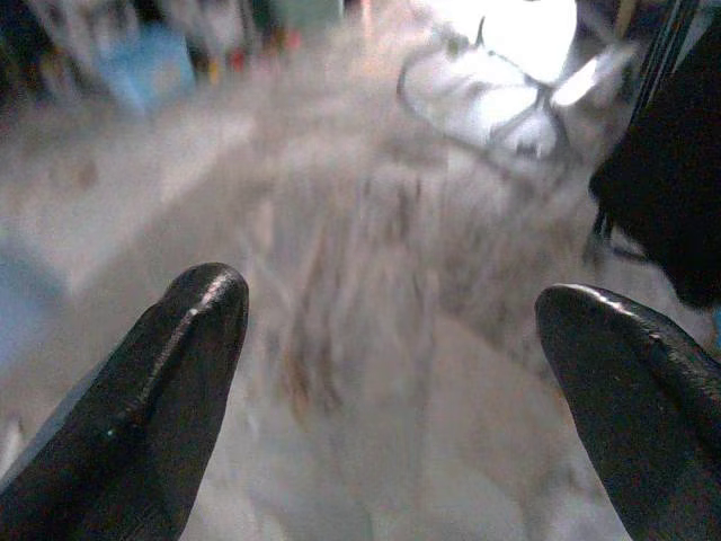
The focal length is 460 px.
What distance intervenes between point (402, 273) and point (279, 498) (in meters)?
0.514

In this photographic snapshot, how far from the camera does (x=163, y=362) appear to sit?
6.5 cm

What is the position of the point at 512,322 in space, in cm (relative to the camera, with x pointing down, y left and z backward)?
(10.7, -29.4, -92.3)

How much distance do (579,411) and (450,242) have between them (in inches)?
39.64

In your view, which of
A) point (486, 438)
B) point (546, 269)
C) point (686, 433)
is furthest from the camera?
point (546, 269)

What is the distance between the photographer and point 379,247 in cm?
109.2

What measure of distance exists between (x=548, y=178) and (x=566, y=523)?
0.808 m

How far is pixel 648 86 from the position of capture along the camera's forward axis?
0.805 metres

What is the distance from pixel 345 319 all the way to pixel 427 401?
244 mm

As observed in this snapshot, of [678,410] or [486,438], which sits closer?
[678,410]

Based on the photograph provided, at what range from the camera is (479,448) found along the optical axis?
0.788 meters

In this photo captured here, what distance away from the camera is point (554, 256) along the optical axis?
40.06 inches

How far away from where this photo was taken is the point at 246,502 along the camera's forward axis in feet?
2.523

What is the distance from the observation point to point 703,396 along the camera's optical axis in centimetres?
6.0

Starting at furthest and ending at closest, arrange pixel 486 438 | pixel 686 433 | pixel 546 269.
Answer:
1. pixel 546 269
2. pixel 486 438
3. pixel 686 433

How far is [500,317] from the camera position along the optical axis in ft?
3.061

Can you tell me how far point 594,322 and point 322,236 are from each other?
3.513 ft

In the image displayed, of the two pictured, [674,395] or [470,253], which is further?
[470,253]

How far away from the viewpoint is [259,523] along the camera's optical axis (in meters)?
0.747

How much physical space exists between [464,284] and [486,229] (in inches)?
6.97

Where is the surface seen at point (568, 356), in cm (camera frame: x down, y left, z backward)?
(1.7, -4.0, -9.1)

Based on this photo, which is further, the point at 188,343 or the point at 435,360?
the point at 435,360

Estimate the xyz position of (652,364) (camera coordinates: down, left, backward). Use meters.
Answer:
(0.014, -0.042, -0.068)
